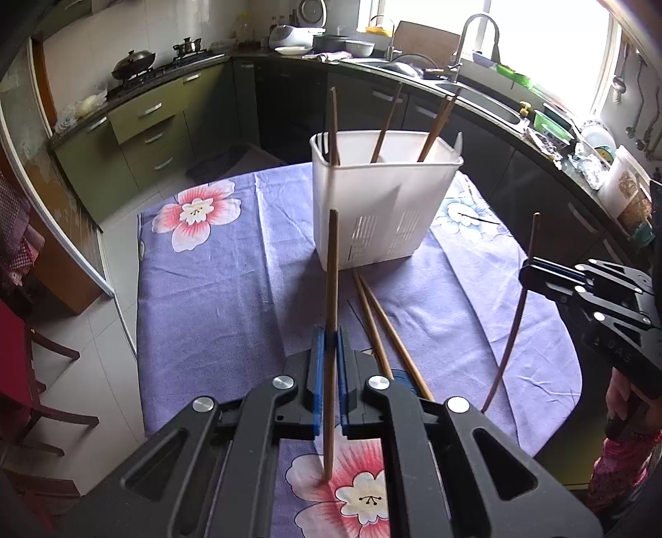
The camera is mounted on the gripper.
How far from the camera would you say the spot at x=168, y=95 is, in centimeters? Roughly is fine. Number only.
100

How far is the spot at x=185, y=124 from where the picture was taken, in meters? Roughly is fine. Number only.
1.30

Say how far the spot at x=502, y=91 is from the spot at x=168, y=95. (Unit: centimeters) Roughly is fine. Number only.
181

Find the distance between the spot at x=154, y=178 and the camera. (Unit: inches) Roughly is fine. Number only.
55

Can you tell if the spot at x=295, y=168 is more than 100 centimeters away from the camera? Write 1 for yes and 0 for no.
0

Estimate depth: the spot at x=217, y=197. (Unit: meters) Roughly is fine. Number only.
0.40

